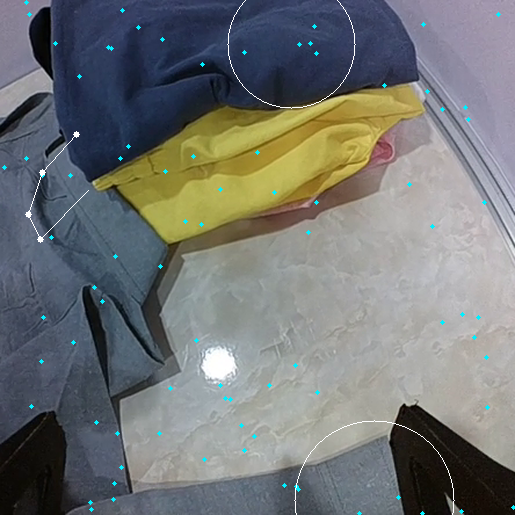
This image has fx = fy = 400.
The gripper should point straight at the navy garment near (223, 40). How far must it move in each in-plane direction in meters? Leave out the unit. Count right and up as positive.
[-0.001, +0.105]
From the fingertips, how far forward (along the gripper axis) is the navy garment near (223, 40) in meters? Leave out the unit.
0.231
